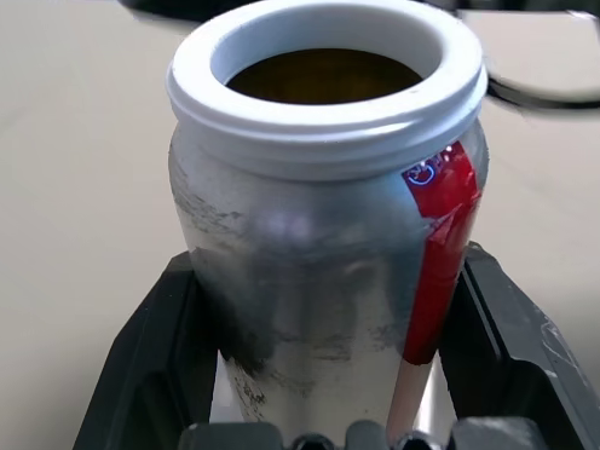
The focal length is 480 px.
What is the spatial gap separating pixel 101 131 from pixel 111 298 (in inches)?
8.43

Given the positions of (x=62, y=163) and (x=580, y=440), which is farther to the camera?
(x=62, y=163)

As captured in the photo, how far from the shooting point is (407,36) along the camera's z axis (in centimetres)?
8.9

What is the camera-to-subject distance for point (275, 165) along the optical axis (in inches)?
2.64

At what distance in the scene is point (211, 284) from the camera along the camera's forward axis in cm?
9.5

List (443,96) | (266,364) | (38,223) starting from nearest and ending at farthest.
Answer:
(443,96) < (266,364) < (38,223)

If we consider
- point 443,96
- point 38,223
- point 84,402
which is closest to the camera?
point 443,96

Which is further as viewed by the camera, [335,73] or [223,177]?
[335,73]

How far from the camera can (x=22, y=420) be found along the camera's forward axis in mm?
239

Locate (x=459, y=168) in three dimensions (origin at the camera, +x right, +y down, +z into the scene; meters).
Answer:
(0.025, -0.009, 0.075)

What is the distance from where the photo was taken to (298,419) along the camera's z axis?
10.8 centimetres

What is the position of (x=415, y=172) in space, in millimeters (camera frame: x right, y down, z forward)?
(17, -8, 71)

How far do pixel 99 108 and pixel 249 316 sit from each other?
45.9cm

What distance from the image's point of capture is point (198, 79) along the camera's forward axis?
0.074m

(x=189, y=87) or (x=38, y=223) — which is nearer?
(x=189, y=87)

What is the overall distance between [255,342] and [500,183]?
0.364 metres

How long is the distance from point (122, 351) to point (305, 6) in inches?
2.92

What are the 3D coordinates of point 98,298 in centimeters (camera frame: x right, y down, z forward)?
(-12.8, 4.7, 30.0)

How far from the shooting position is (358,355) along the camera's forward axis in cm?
9.2

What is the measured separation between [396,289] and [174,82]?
50 millimetres

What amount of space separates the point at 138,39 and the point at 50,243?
38.7 centimetres

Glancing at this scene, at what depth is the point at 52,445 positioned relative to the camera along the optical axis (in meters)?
0.230

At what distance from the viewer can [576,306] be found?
308mm
